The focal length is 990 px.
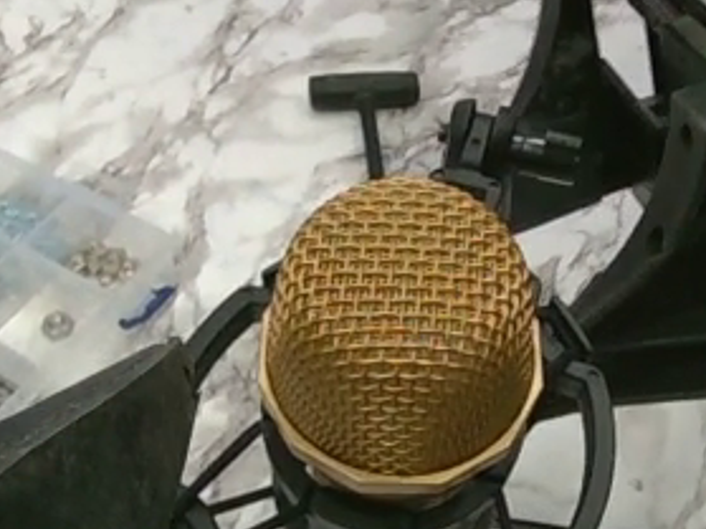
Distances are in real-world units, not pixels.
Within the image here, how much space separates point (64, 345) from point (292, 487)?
39.5cm

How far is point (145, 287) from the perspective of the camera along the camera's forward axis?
21.61 inches

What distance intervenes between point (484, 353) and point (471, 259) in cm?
1.5

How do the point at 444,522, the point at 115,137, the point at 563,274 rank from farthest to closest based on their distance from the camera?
the point at 115,137, the point at 563,274, the point at 444,522

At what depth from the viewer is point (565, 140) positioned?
0.36 m

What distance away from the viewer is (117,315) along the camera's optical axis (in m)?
0.54

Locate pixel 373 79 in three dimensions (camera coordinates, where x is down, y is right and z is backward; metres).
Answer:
(-0.122, 0.015, -0.662)

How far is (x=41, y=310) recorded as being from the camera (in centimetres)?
57.2

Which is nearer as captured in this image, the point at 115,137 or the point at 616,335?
the point at 616,335

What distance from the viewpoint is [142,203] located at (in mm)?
627

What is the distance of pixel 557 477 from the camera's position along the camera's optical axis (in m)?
0.50

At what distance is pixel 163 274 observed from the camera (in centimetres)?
56.5

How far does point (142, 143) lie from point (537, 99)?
0.36 metres

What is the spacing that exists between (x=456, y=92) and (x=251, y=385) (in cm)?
26.4

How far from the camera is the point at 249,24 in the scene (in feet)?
2.40

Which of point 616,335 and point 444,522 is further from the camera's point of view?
point 616,335

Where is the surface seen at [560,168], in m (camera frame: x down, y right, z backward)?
(-0.036, 0.078, -0.368)

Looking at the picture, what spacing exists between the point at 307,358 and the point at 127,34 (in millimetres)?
614

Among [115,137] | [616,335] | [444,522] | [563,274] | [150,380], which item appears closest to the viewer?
[150,380]

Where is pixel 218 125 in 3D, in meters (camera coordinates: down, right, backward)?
(-0.091, -0.085, -0.668)

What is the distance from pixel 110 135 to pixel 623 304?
0.46 metres

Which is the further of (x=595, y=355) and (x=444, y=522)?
(x=595, y=355)

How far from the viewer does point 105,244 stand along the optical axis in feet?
1.98
